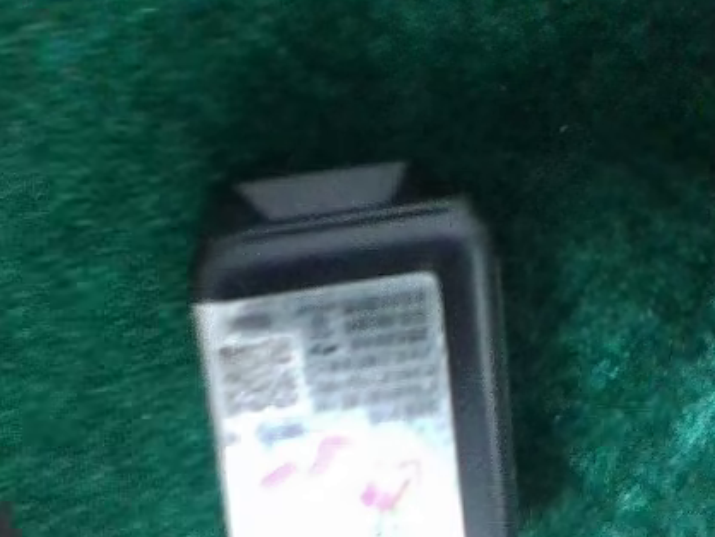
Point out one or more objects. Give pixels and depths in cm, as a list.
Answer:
- box (354, 479): 14.4 cm

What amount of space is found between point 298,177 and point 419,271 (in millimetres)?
33

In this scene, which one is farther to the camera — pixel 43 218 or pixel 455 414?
pixel 43 218

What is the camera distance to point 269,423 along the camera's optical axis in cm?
14.0

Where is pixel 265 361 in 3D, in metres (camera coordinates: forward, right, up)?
(0.138, -0.012, -0.012)

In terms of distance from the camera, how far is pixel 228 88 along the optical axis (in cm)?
16.9

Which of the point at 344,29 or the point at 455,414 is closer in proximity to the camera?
the point at 455,414

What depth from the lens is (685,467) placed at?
7.81 inches

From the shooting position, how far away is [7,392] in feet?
0.588

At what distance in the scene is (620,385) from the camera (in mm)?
192

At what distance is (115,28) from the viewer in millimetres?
165

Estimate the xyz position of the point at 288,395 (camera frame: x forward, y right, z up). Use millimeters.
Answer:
(139, -9, -17)

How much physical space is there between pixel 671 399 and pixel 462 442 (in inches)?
2.60

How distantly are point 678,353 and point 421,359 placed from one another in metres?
0.072

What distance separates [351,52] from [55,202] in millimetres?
54

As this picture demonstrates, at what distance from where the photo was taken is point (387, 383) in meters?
0.141

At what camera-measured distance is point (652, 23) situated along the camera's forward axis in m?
0.175

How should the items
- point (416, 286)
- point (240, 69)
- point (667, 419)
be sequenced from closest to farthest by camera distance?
point (416, 286) → point (240, 69) → point (667, 419)
